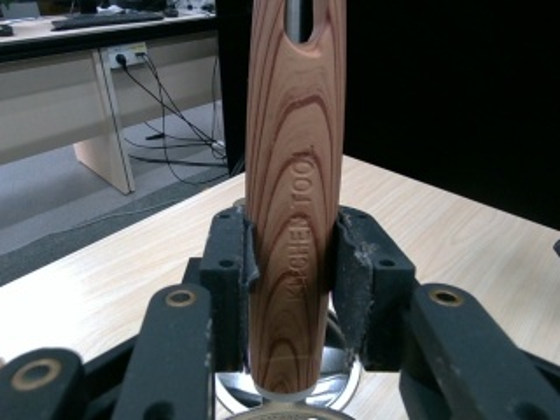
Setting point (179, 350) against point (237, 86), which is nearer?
point (179, 350)

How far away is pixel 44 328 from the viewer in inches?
14.66

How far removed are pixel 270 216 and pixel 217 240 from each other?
0.047 feet

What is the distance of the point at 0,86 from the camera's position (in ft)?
3.542

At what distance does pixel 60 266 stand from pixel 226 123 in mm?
1104

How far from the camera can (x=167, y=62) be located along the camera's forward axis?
1.433 meters

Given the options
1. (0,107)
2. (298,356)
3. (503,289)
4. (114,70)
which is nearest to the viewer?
(298,356)

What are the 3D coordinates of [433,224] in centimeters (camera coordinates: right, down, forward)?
(21.7, 2.1, 55.3)

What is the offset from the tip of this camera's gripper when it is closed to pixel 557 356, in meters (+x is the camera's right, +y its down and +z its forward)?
(0.263, 0.133, 0.265)

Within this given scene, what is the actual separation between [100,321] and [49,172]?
5.073 feet

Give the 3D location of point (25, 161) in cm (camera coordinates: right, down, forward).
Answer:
(-120.1, -22.7, 171.7)

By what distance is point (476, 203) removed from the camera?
601mm

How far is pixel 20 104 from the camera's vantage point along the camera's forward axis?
1.134 m

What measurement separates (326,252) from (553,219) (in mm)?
927

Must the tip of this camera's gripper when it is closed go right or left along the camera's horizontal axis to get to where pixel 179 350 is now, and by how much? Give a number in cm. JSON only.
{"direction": "left", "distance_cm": 1.9}

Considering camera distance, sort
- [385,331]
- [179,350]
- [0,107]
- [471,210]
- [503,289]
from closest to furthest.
[179,350] < [385,331] < [503,289] < [471,210] < [0,107]

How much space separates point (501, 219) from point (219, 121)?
1553 millimetres

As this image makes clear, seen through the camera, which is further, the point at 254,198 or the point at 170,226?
the point at 170,226

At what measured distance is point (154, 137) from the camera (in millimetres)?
1956

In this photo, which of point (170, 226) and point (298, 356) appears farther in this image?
point (170, 226)

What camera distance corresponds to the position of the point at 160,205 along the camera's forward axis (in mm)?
1467

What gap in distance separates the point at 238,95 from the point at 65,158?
96.9 cm

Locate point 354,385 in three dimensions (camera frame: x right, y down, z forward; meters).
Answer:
(0.065, 0.155, 0.338)

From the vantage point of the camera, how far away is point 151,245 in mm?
486

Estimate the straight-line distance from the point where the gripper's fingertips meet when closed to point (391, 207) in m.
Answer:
0.501

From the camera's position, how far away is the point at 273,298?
0.099 meters

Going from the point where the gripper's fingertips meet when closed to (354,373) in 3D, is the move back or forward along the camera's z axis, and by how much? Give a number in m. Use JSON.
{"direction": "forward", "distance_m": 0.233}
